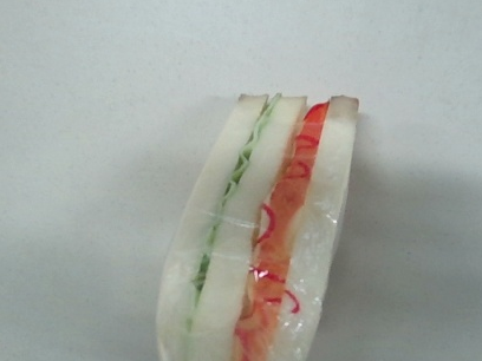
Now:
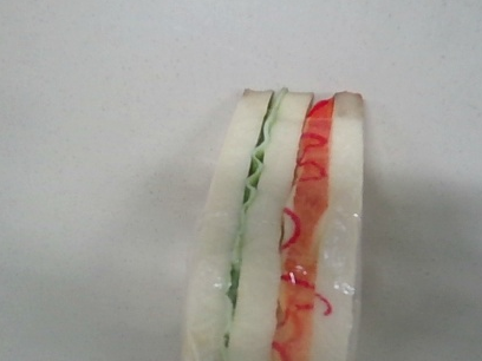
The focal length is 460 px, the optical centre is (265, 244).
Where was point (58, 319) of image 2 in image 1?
[71, 304]
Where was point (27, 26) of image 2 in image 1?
[38, 33]
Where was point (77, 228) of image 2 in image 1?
[87, 219]
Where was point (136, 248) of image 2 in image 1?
[143, 236]
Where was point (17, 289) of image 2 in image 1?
[31, 278]
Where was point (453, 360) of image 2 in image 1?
[434, 331]
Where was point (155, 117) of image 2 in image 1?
[159, 115]
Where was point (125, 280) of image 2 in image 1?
[134, 266]
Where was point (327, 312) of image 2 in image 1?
moved
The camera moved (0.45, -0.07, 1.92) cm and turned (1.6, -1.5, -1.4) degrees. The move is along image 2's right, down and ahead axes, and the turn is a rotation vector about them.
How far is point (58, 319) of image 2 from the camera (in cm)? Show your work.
Same point in image 1: (71, 304)
Lens distortion: small
Corrected for the turn = (71, 304) rotated by (-1.6, 1.5, 1.4) degrees = (83, 312)
Disparity in x = 83 - 58 = 25 px
Pixels from centre = 83 - 265 = -182 px
Depth = (focal length * move right - pixels from centre * move ahead) / disparity = (460 * 0.45 - (-182) * 1.92) / 25 = (207 - (-349.44)) / 25 = 556.44 / 25 = 22.3 cm
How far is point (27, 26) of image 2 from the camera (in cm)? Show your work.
Same point in image 1: (38, 33)
Lens distortion: small
Corrected for the turn = (38, 33) rotated by (-1.6, 1.5, 1.4) degrees = (60, 46)
Disparity in x = 60 - 27 = 33 px
Pixels from centre = 60 - 265 = -205 px
Depth = (focal length * move right - pixels from centre * move ahead) / disparity = (460 * 0.45 - (-205) * 1.92) / 33 = (207 - (-393.6)) / 33 = 600.6 / 33 = 18.2 cm
